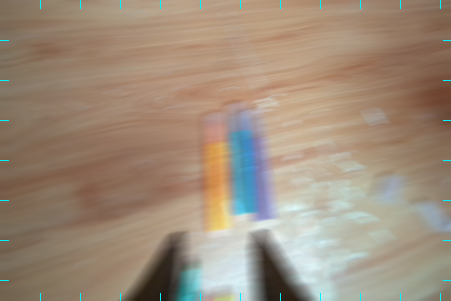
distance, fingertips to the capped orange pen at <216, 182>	10.4cm
